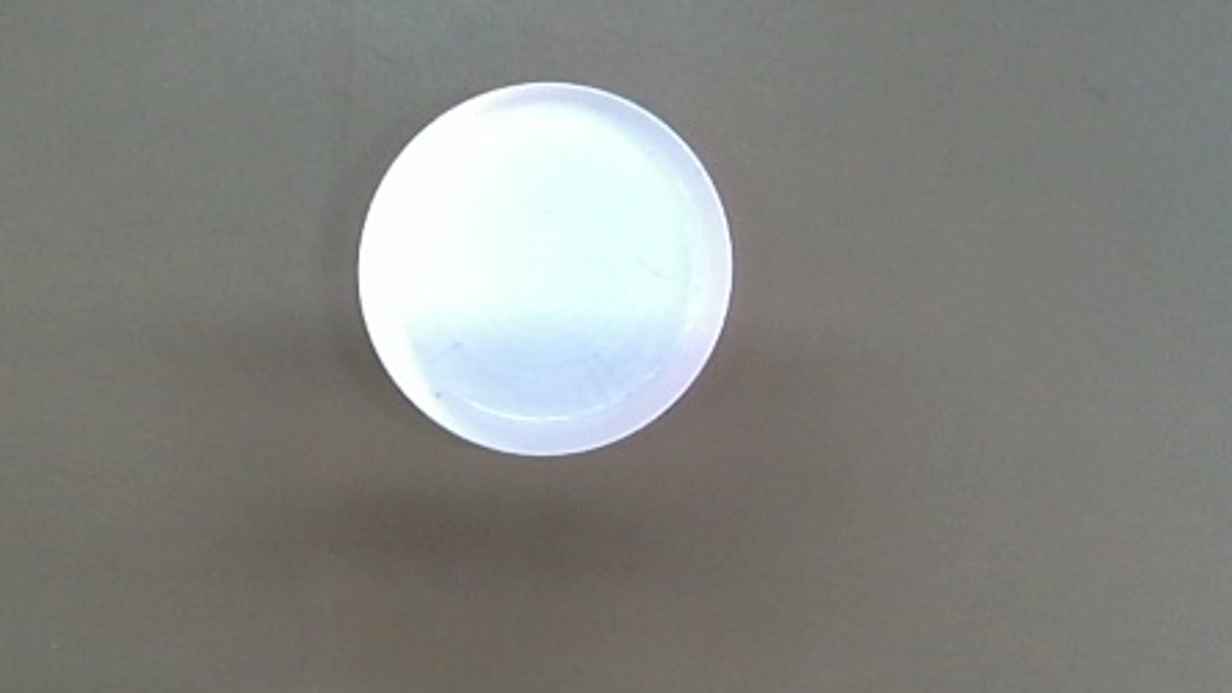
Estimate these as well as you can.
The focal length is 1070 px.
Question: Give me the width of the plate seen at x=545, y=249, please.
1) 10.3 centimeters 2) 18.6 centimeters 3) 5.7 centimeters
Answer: 2

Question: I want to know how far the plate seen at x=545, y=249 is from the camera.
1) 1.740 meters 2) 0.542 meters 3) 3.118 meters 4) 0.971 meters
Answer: 2

